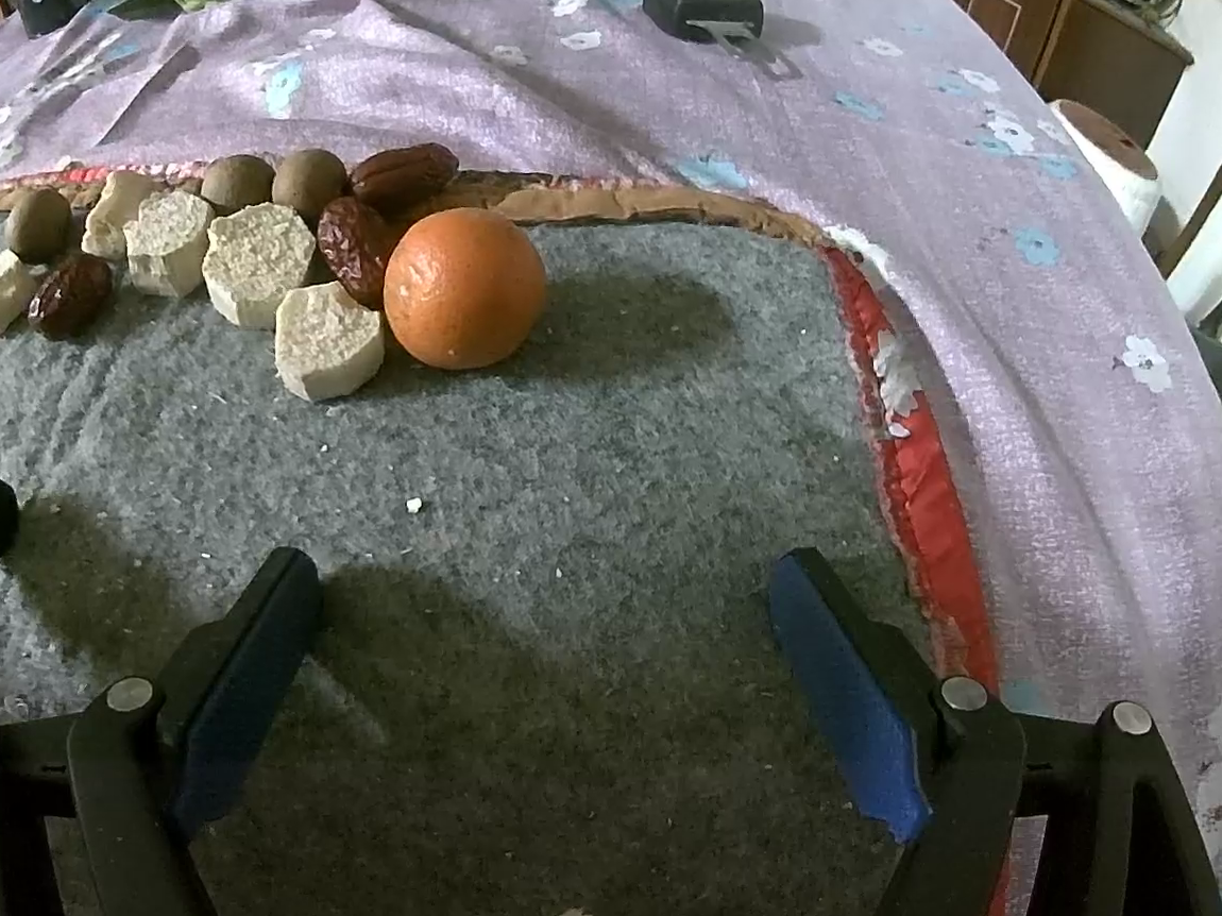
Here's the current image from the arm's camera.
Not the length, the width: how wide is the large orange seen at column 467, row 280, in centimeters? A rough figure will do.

3

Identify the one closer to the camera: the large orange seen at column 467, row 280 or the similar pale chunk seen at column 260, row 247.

large orange

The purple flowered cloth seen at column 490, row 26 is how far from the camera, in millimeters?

279

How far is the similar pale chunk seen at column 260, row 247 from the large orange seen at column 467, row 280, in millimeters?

62

